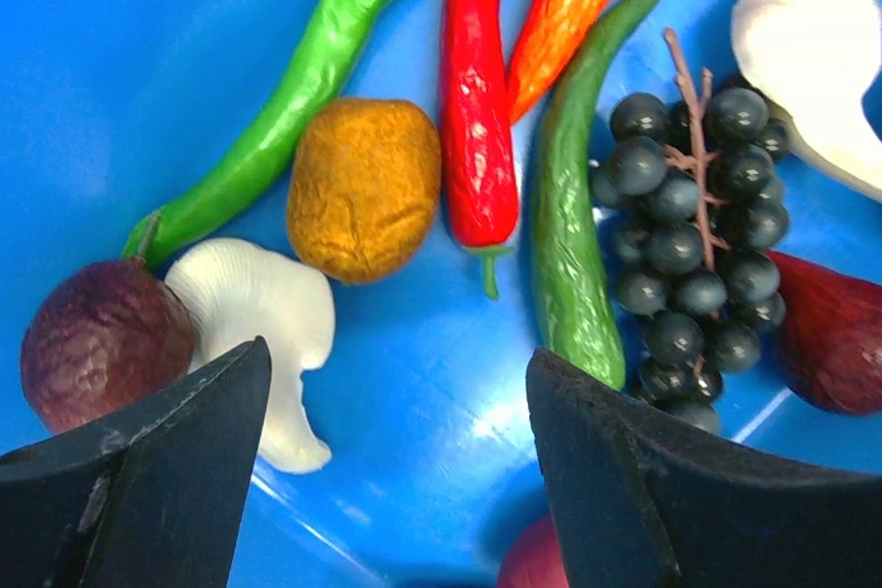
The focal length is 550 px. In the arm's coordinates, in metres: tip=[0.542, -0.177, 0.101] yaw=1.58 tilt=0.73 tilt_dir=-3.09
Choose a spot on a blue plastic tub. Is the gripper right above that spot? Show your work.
Blue plastic tub: pixel (114, 93)
Where the gripper would land: (405, 307)
Offset right in the picture ≈ -0.113 m
Offset up in the picture ≈ 0.084 m
Picture right, in the arm's axes = (cos(yaw), sin(yaw)) = (cos(1.58), sin(1.58)) = (-0.009, 1.000)
Picture up, in the arm's axes = (-sin(yaw), cos(yaw)) = (-1.000, -0.009)
Move = offset right × picture right + offset up × picture up = -0.113 × (-0.009, 1.000) + 0.084 × (-1.000, -0.009) = (-0.083, -0.114) m
Target = tip + move = (0.542, -0.177) + (-0.083, -0.114) = (0.459, -0.291) m
Length of the move = √((-0.083)² + (-0.114)²) = 0.141 m
Lined up (within 0.02 m)? 0.141 ≥ 0.02, so no
